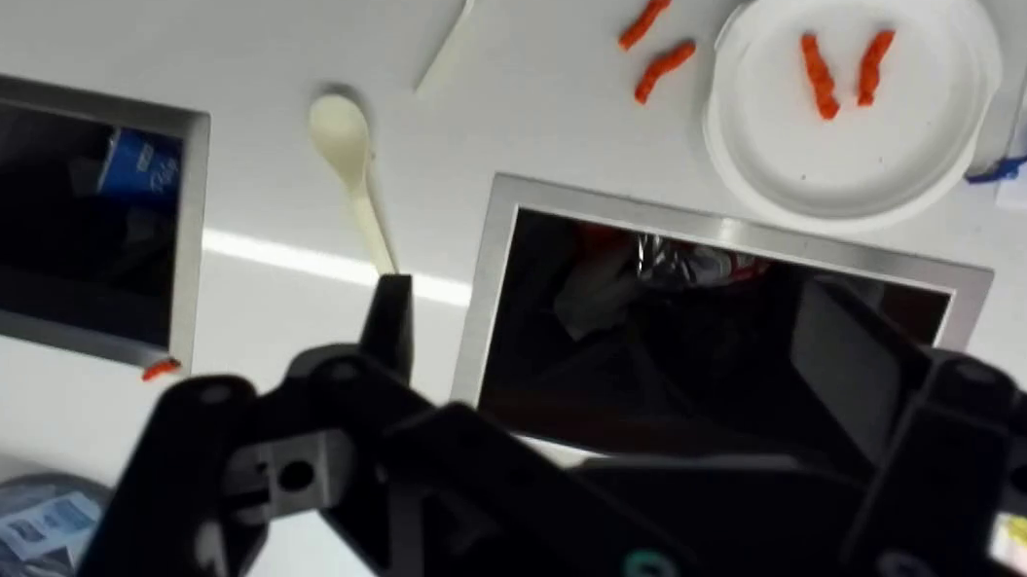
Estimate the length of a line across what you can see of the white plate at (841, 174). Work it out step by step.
Real span ≈ 14.2 cm
Edge pixels: (717, 45), (974, 139)
Span in the image = sqrt((974 - 717)^2 + (139 - 45)^2) = 274 px
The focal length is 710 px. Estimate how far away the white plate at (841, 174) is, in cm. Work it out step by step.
Distance = focal length * real span / span in the image = 710 * 14.2 / 274 = 36.8 cm
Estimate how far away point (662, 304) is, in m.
0.815
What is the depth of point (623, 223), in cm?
42.6
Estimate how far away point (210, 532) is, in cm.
8.3
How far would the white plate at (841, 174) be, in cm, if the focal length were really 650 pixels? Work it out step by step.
Distance = focal length * real span / span in the image = 650 * 14.2 / 274 = 33.7 cm
